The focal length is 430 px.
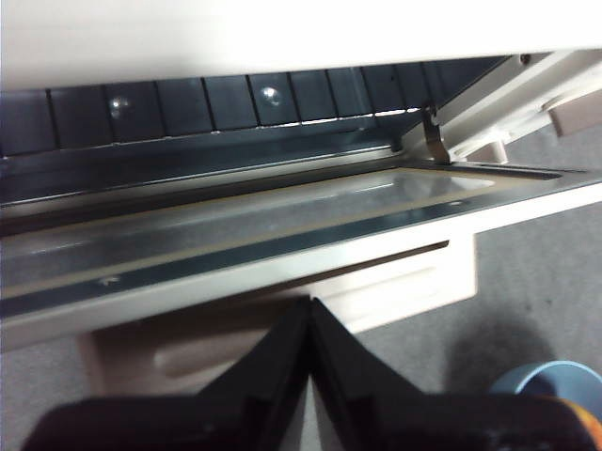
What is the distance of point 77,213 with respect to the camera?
0.218m

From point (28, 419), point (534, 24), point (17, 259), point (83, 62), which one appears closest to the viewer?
point (83, 62)

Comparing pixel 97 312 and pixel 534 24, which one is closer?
pixel 97 312

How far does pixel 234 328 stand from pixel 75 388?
17.8 centimetres

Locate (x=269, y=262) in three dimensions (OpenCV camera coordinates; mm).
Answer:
(-10, 9, 105)

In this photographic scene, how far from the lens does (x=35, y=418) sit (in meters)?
0.247

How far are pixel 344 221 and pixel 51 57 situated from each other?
0.084 m

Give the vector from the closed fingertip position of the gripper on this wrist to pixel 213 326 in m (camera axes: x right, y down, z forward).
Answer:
(-0.030, 0.002, 0.010)

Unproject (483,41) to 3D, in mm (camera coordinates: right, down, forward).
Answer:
(48, -51, 118)

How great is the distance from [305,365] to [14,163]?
192mm

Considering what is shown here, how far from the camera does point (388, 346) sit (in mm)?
317

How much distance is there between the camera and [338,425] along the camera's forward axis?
8.1 cm

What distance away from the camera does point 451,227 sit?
12.1cm

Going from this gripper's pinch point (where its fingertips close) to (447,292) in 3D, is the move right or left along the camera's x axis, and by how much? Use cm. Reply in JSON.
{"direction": "right", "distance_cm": 5.2}

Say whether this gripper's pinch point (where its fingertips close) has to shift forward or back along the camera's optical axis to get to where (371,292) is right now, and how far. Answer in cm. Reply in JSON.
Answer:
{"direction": "forward", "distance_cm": 2.8}

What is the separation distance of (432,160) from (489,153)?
34mm

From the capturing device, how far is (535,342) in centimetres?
35.4

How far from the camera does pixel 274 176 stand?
24.9 cm

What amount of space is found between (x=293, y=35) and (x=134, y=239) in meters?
0.101

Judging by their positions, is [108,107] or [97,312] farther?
[108,107]

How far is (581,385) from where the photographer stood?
0.310 m

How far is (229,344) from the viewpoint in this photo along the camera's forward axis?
135 mm

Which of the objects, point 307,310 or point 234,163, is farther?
point 234,163

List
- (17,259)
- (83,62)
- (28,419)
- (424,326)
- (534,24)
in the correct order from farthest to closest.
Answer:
1. (424,326)
2. (28,419)
3. (17,259)
4. (534,24)
5. (83,62)

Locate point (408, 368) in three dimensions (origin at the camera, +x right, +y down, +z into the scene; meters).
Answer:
(0.075, 0.106, 0.318)

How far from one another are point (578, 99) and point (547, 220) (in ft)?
0.695

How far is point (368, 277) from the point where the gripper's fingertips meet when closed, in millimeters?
35
